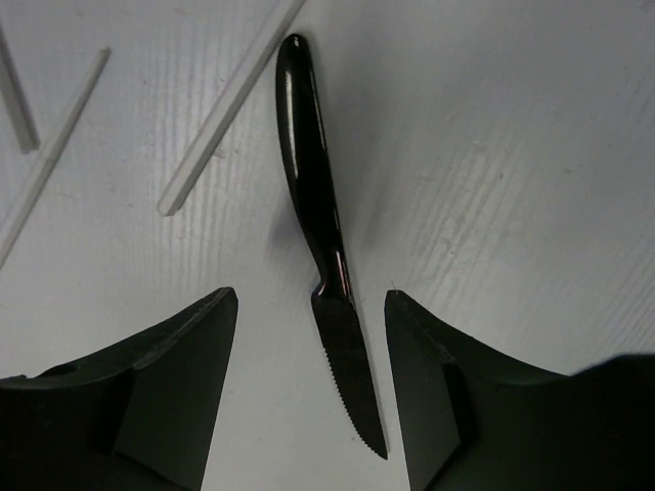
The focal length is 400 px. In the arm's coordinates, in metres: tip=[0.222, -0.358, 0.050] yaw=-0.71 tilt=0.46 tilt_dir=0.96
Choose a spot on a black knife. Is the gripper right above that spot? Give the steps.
Black knife: at (305, 161)
Spot straight below the gripper: (313, 268)
Error right in the picture: about -0.002 m
Error up in the picture: about 0.047 m
Picture right, in the arm's axes = (cos(yaw), sin(yaw)) = (cos(-0.71), sin(-0.71)) = (0.758, -0.652)
Picture up, in the arm's axes = (-sin(yaw), cos(yaw)) = (0.652, 0.758)
Move = error right * picture right + error up * picture up = -0.002 * (0.758, -0.652) + 0.047 * (0.652, 0.758) = (0.029, 0.037) m
Goal = tip + move = (0.222, -0.358) + (0.029, 0.037) = (0.251, -0.321) m
Distance to move = sqrt(0.029^2 + 0.037^2) = 0.047 m
Lined up (within 0.02 m)? 0.047 >= 0.02, so no
